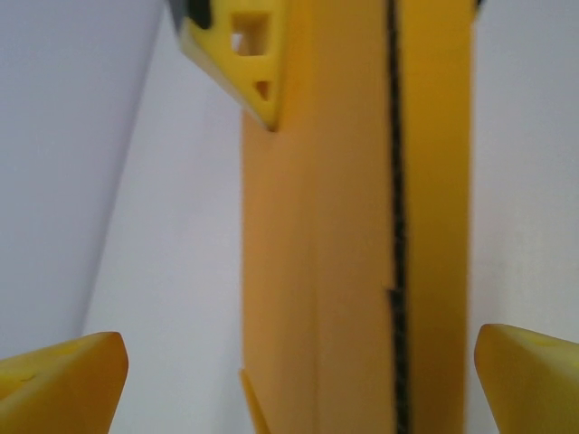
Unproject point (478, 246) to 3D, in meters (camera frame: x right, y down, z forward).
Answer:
(0.116, 0.018, 0.214)

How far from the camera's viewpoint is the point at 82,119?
0.540 metres

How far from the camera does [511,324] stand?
0.194 meters

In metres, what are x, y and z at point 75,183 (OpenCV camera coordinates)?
(-0.323, -0.051, 0.538)

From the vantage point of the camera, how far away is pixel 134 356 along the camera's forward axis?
419 mm

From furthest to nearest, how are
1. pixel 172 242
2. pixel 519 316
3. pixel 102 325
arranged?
pixel 102 325
pixel 172 242
pixel 519 316

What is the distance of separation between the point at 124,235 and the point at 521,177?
48.2 centimetres

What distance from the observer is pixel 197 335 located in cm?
35.6

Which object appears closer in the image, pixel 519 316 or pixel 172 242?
pixel 519 316

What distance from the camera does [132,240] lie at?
490 mm

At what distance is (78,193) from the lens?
0.542m

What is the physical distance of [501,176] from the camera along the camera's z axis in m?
0.215

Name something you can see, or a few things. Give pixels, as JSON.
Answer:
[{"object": "paper box", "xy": [353, 225]}]

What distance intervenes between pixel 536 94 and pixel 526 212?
75mm

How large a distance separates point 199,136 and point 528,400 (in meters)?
0.431

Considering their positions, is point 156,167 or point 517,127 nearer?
point 517,127

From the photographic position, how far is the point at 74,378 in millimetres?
75
